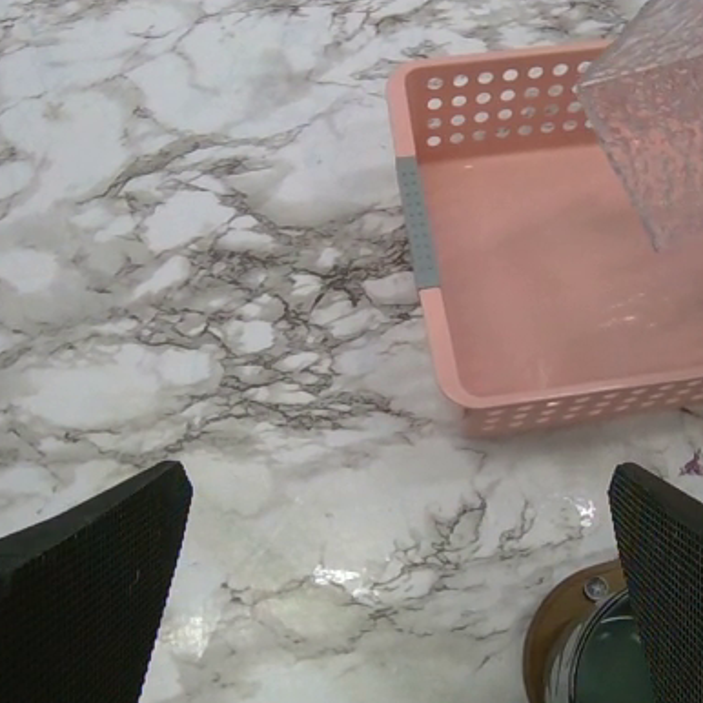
Question: How far off are the gripper fingertips from the pink basket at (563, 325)?
A) 30.9 inches
B) 12.0 inches
C) 19.2 inches
D) 49.6 inches
Answer: B

